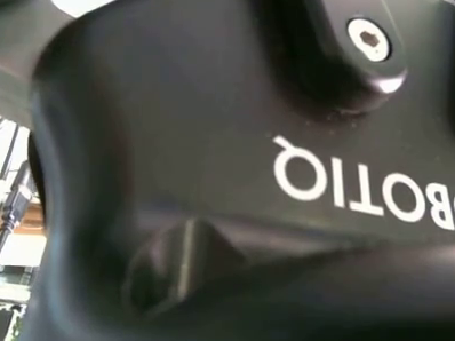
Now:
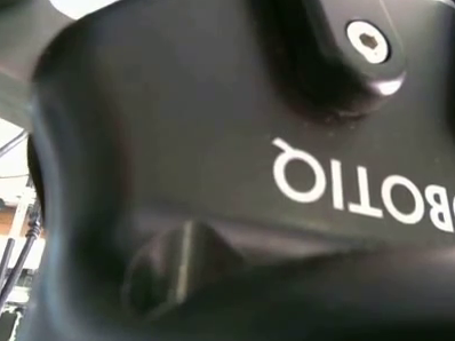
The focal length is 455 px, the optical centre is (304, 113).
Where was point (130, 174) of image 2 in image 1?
on the gripper
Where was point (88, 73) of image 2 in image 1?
on the gripper
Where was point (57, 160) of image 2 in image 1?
on the gripper
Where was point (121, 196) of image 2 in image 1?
on the gripper
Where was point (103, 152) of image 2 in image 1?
on the gripper
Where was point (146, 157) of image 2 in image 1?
on the gripper
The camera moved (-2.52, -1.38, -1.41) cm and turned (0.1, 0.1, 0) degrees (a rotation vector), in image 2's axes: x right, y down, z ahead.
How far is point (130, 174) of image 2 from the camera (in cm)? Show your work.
Same point in image 1: it moves with the camera, so can't triangulate
Depth by eye ≈ 6.0 cm
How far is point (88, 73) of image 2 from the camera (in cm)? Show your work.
Same point in image 1: it moves with the camera, so can't triangulate
Depth by eye ≈ 6.6 cm
